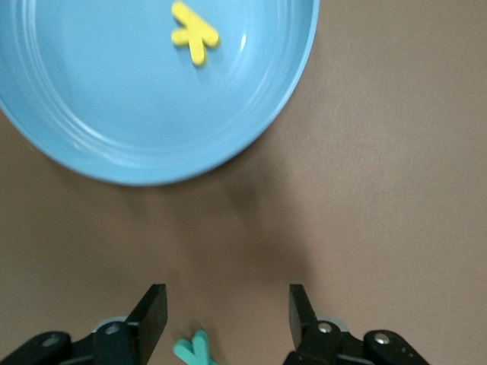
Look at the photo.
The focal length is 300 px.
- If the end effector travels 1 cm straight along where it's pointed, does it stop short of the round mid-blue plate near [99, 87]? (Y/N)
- Y
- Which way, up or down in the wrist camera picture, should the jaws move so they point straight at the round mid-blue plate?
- up
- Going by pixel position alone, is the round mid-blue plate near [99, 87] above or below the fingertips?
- above
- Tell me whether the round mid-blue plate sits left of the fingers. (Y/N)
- Y
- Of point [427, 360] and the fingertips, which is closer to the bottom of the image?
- point [427, 360]
